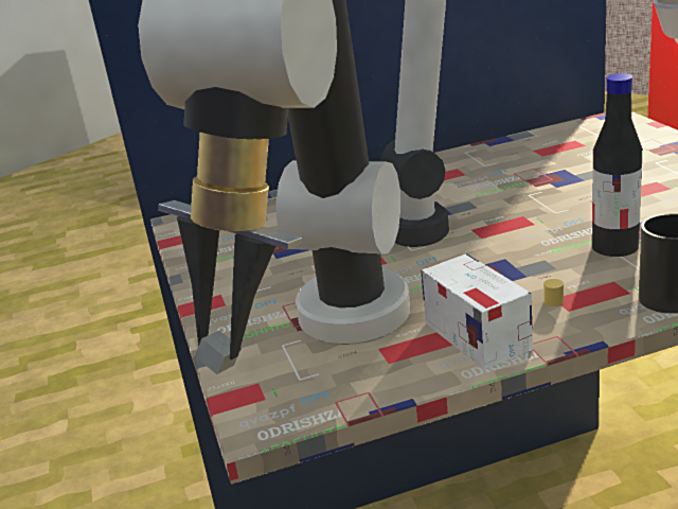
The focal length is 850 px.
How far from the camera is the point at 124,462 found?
7.120ft

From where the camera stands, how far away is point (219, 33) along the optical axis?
1.971 feet

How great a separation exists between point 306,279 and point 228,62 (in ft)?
1.897

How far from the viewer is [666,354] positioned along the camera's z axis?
2.297m

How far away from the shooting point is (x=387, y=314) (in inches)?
39.01

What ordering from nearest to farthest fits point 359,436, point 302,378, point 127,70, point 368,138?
point 359,436
point 302,378
point 127,70
point 368,138

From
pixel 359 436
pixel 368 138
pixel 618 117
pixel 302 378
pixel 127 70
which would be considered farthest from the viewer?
pixel 368 138

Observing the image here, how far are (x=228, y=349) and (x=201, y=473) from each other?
1.464 metres

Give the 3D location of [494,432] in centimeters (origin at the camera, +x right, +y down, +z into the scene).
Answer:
(35.9, 41.1, 196.1)

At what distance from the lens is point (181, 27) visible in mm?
610

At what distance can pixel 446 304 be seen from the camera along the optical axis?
0.953 meters

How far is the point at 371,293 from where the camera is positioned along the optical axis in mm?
1006

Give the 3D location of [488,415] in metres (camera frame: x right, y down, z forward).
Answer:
(0.342, 0.367, 1.935)

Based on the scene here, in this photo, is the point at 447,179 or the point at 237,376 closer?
the point at 237,376

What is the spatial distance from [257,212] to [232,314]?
0.091 metres

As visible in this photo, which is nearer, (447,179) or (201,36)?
(201,36)

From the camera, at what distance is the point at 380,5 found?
58.16 inches

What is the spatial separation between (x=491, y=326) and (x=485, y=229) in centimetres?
35.0

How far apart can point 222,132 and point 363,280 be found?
0.396 metres

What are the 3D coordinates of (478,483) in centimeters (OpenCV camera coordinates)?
(32.0, 52.5, 194.8)

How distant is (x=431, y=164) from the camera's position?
115.9cm

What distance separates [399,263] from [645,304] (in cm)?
32.9
